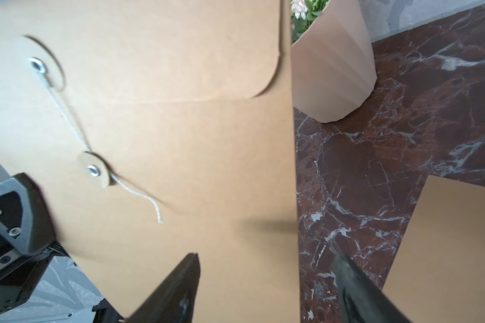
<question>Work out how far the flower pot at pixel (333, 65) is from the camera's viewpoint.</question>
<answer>0.292 m</answer>
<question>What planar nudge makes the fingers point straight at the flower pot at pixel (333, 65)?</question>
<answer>right by 0.101 m, up by 0.062 m</answer>
